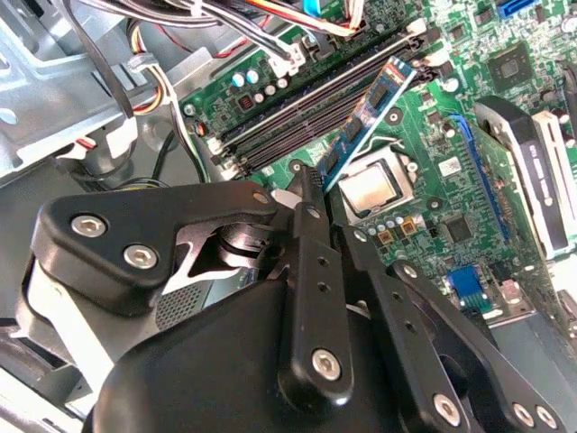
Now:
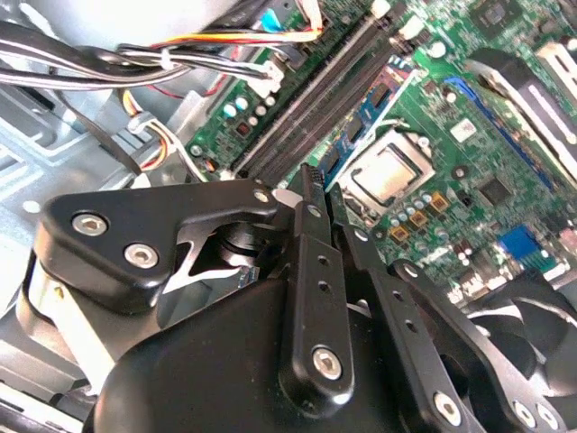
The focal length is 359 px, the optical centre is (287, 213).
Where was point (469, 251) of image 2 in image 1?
hidden
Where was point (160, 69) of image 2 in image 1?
[188, 13]
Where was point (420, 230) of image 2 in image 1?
[383, 248]
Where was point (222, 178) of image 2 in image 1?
[210, 145]
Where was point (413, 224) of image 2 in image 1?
[379, 240]
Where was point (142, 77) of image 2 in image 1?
[165, 15]
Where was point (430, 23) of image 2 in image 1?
[452, 58]
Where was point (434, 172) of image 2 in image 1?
[412, 197]
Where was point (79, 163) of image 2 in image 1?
[68, 85]
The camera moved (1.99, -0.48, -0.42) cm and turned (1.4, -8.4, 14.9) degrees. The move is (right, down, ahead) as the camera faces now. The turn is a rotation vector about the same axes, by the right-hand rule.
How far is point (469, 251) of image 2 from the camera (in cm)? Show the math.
Same point in image 1: hidden, so can't triangulate
Depth by eye ≈ 28.0 cm
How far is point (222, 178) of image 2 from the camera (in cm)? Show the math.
Same point in image 1: (210, 145)
Lens distortion: small
Corrected for the turn = (210, 145) rotated by (-1.4, 8.4, -14.9) degrees = (250, 170)
Disparity in x = 250 − 222 = 28 px
Pixels from centre = 250 − 287 = -37 px
Depth = (focal length × move right − pixels from centre × move ahead) / disparity = (359 × 1.99 − (-37) × (-0.42)) / 28 = (714.41 − 15.54) / 28 = 698.87 / 28 = 25.0 cm
